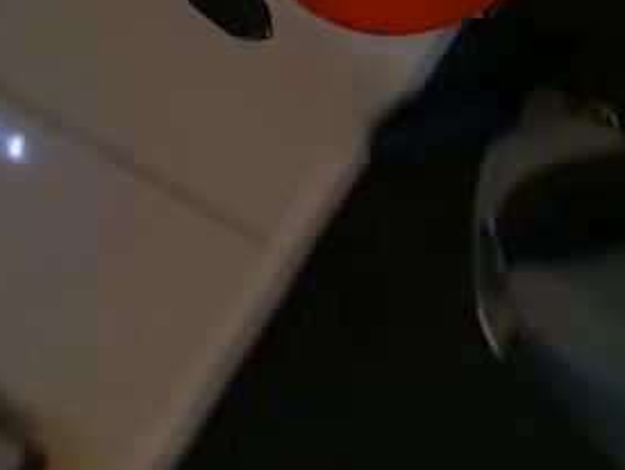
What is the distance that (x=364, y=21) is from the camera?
0.079 metres

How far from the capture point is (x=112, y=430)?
0.884 m

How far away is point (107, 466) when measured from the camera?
2.920 ft

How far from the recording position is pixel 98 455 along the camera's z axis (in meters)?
0.887
